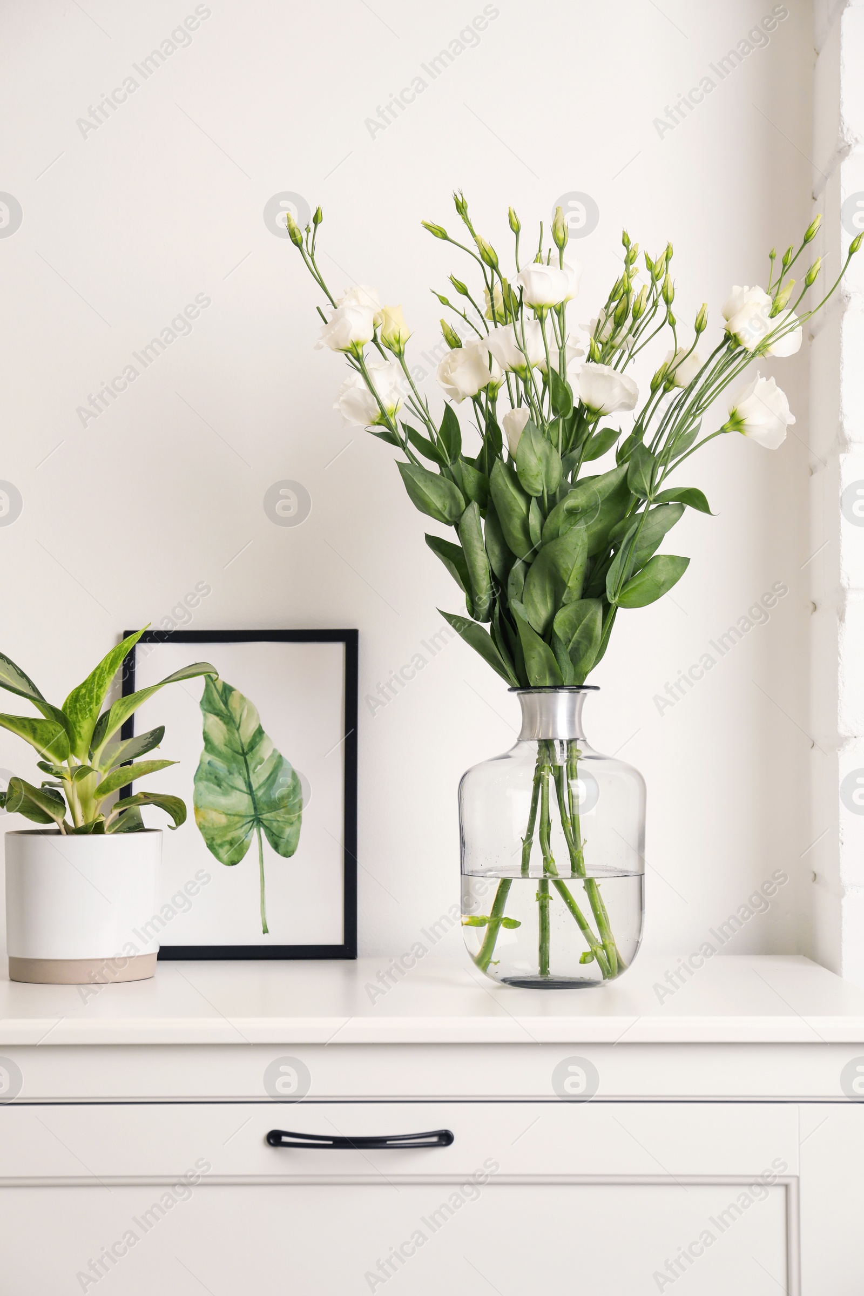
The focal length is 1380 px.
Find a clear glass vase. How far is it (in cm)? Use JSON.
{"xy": [552, 852], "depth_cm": 118.4}
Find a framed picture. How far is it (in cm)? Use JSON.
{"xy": [254, 791], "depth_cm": 138.0}
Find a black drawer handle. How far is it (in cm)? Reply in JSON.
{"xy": [359, 1142], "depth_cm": 110.6}
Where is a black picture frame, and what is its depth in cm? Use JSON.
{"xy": [349, 781], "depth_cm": 137.7}
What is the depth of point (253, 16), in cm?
144.6
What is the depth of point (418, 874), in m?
1.387
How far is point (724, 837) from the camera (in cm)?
139.3
